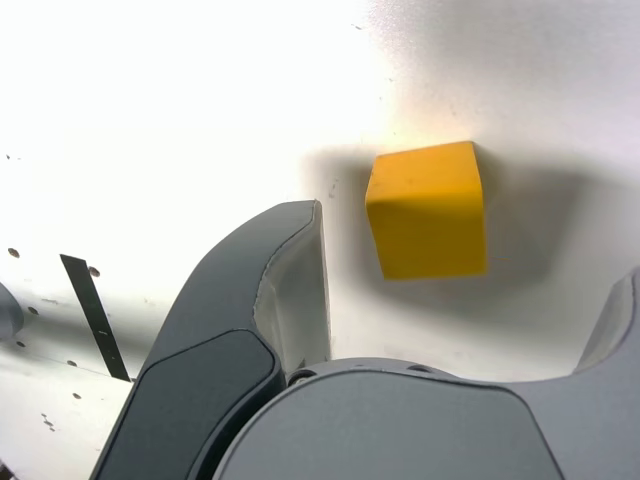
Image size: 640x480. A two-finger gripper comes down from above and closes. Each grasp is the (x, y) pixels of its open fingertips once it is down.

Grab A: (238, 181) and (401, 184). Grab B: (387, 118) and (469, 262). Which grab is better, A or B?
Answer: B

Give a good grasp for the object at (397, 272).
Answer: [[357, 207], [507, 188]]

